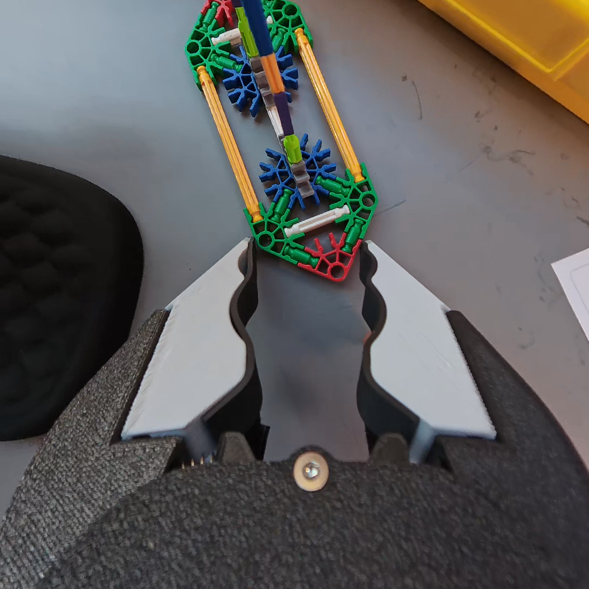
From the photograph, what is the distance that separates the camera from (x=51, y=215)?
142 mm

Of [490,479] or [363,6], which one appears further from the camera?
[363,6]

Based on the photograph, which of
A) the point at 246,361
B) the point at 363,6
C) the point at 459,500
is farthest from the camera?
the point at 363,6

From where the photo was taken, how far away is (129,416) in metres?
0.068

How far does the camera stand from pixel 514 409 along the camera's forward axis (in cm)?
6.5

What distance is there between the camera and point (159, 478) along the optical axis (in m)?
0.054

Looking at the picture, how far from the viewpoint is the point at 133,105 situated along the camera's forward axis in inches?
6.36

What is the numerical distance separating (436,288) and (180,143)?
15.2 centimetres

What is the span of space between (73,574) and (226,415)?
3.1cm

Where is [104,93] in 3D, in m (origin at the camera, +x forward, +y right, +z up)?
(0.162, -0.101, 0.108)

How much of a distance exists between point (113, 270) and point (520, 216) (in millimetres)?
201

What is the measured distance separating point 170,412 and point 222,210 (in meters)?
0.113

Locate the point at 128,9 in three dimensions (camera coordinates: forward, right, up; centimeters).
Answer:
(16.3, -9.1, 15.7)

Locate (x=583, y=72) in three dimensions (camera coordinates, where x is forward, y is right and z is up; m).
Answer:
(0.115, 0.120, 0.093)

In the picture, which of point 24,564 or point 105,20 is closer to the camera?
point 24,564

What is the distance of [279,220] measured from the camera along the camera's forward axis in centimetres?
15.1

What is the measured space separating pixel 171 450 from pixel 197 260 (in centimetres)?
11.0

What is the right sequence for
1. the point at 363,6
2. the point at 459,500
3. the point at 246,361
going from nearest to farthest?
the point at 459,500
the point at 246,361
the point at 363,6

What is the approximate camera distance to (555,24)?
0.107 metres

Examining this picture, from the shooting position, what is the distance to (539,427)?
62mm

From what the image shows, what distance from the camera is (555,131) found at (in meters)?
0.148

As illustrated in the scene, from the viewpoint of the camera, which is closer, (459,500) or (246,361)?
(459,500)

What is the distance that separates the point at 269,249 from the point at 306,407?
0.079 m
